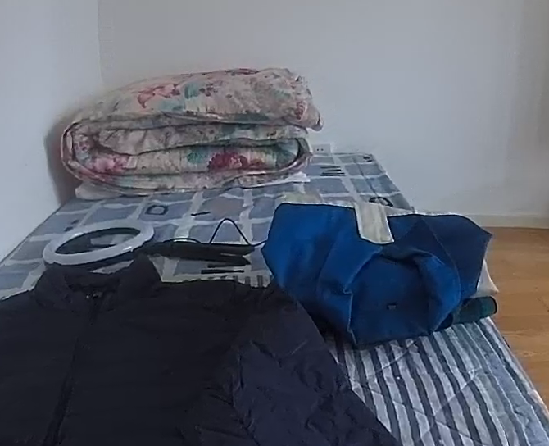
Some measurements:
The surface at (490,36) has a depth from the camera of 1.844 metres.
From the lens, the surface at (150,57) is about 1.868 metres away.
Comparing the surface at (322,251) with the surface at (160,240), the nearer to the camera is the surface at (322,251).
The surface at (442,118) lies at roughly 1.973 metres from the camera.
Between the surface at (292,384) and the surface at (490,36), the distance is 1.847 metres.
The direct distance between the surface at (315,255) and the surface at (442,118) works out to 1.504 metres.
